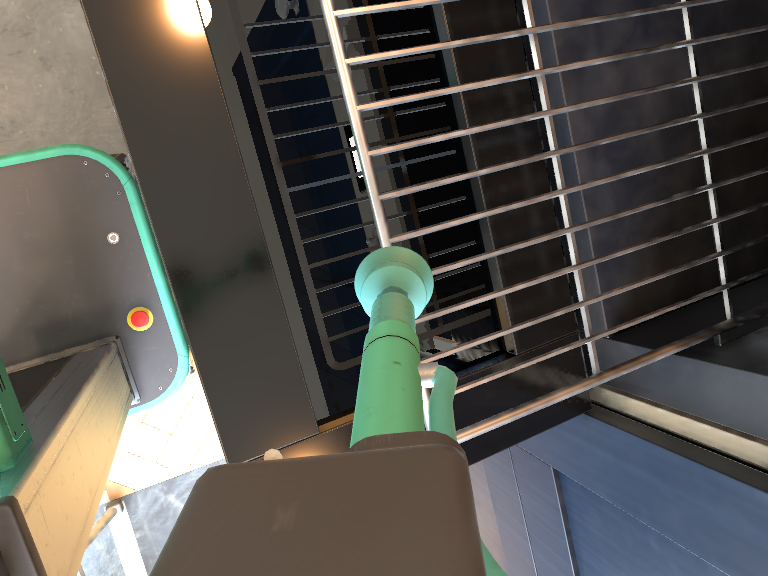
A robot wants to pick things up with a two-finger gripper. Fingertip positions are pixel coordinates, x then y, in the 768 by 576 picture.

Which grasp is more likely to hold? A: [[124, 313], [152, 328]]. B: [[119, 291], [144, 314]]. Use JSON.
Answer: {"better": "A", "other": "finger_hits_object"}

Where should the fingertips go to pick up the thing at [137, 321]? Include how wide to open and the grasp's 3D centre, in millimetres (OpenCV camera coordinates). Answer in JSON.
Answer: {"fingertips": [[126, 312], [154, 324]], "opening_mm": 57, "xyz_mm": [-482, 61, 1101]}

